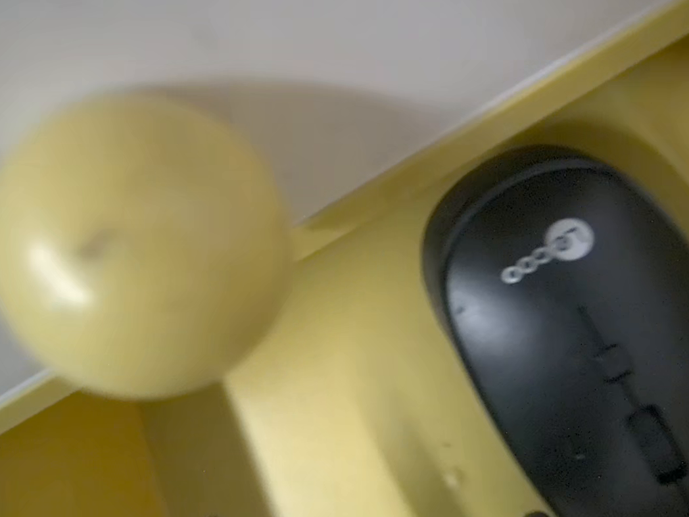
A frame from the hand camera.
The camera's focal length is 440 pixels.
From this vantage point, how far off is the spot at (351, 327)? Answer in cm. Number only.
14.6
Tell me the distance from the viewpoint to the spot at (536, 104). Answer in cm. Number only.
7.5
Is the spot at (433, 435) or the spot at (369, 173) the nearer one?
spot at (369, 173)
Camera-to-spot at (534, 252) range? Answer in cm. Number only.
10.6
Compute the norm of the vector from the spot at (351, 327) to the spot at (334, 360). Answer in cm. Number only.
1.1
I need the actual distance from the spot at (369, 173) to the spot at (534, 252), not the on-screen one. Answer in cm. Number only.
5.3
